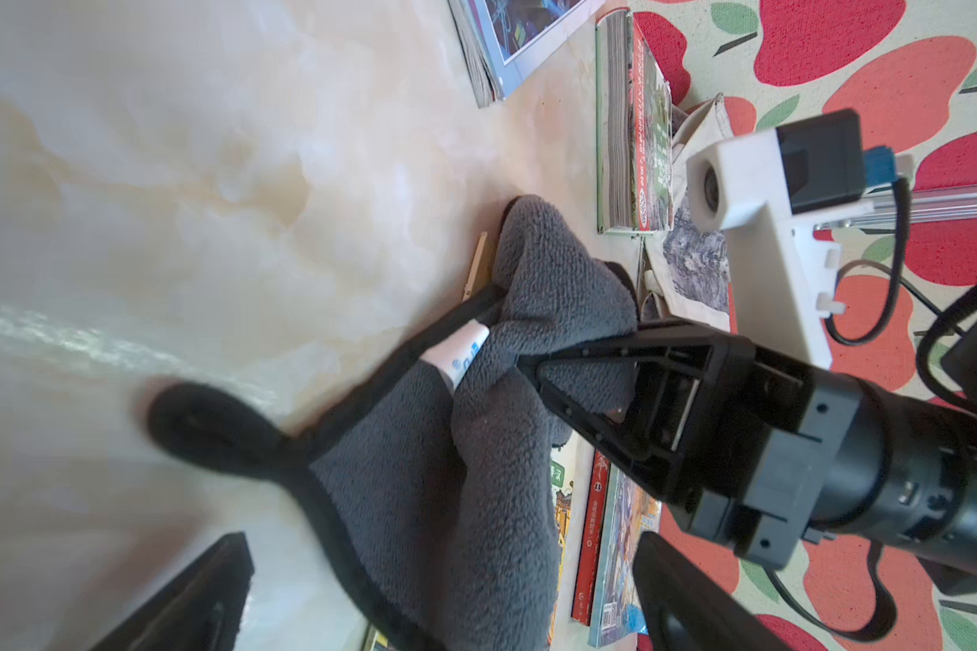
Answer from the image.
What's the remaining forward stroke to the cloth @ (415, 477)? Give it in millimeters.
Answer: The axial distance from the jaws to the cloth @ (415, 477) is 51 millimeters.
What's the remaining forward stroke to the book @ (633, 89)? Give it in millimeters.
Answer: The axial distance from the jaws to the book @ (633, 89) is 343 millimeters.
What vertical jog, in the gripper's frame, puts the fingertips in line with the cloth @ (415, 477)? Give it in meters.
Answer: The gripper's vertical error to the cloth @ (415, 477), expressed in its own frame, is 0.032 meters down.
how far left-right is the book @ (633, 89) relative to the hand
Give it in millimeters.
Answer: Lining my fingers up with the book @ (633, 89) takes a sideways move of 171 millimeters right.
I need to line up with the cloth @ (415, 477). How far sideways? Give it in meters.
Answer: Measured sideways from the fingers, the position of the cloth @ (415, 477) is 0.010 meters left.
